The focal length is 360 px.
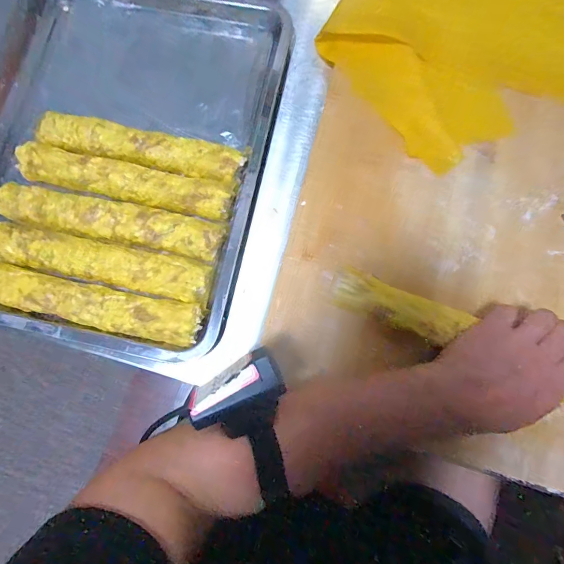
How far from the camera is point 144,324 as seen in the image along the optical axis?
12.95 inches

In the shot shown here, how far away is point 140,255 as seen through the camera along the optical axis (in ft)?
1.11

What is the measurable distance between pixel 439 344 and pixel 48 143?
0.44 meters

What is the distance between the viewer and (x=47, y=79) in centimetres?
41.4

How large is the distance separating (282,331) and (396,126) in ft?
0.81

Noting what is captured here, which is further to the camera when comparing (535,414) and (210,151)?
(210,151)

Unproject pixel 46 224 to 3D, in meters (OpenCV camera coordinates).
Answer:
(-0.241, -0.059, 0.353)

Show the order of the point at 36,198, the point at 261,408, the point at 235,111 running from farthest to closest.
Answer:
the point at 235,111 → the point at 36,198 → the point at 261,408

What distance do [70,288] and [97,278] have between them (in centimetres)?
2.6

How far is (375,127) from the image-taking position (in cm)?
38.4

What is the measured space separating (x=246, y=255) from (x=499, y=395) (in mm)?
262

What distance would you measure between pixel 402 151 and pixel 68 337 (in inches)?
15.15

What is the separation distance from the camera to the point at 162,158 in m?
0.37

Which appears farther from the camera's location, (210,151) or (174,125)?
(174,125)

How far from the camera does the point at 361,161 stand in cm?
37.5

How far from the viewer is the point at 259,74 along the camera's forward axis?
1.341 ft

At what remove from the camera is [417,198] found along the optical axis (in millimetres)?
370

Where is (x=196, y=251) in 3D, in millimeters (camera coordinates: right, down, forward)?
(-85, -30, 350)

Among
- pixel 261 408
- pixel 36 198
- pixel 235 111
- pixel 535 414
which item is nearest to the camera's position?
pixel 261 408

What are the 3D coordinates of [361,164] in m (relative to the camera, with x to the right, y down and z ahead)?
(0.081, -0.122, 0.375)

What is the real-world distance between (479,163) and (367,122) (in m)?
0.12

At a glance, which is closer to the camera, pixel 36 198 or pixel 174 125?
pixel 36 198

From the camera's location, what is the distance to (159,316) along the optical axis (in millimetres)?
329
